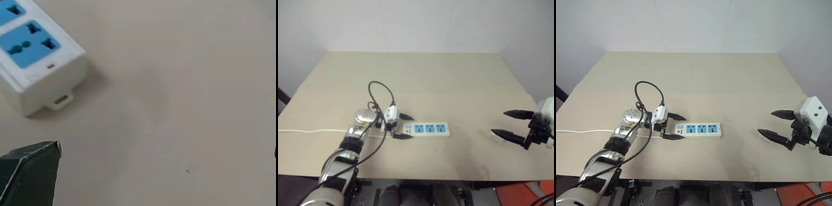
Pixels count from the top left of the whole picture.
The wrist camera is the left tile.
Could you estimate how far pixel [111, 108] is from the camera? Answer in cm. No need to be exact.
27 centimetres

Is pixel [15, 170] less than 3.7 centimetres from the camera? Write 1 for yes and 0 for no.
0

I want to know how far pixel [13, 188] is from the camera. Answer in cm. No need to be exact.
7 centimetres

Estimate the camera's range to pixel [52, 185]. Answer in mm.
98 millimetres

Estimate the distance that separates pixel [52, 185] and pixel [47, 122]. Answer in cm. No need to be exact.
16 centimetres

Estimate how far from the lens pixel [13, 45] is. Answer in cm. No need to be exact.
25 centimetres

